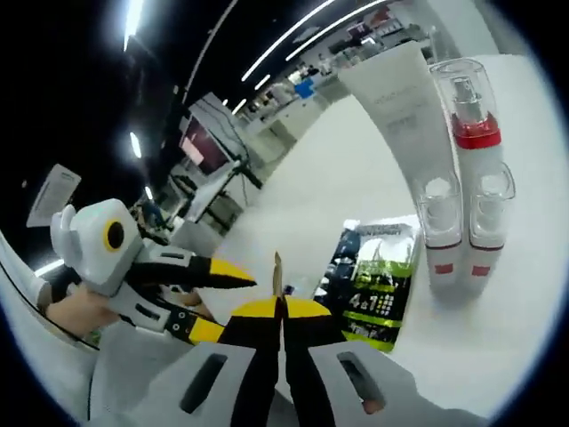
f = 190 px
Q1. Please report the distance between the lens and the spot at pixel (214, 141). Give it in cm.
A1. 58.6

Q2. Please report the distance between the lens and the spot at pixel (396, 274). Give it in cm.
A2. 16.7

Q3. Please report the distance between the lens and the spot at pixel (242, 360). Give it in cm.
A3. 4.9

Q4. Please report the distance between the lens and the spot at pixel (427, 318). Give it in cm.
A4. 11.5

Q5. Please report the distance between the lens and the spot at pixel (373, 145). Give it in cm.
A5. 37.6

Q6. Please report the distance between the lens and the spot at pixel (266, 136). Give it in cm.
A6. 338.6

